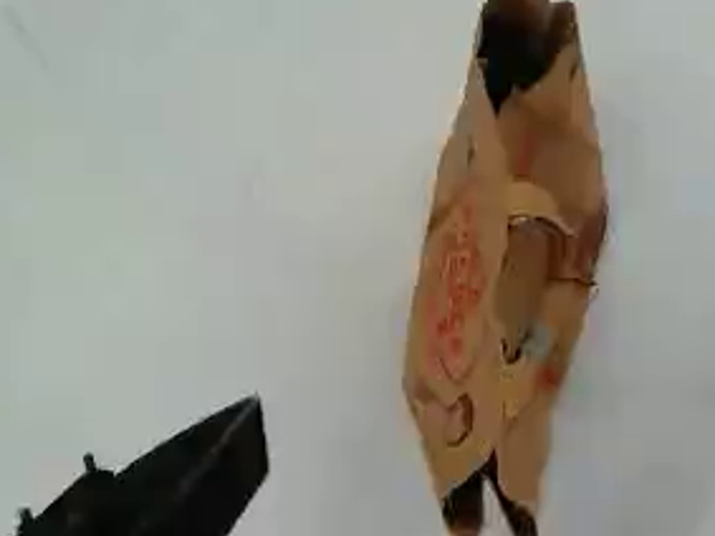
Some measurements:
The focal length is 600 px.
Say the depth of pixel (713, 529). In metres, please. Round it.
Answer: Maybe 0.63 m.
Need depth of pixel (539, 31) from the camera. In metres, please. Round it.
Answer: I'd say 0.35 m.
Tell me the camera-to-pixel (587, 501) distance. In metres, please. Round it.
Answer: Approximately 0.66 m.
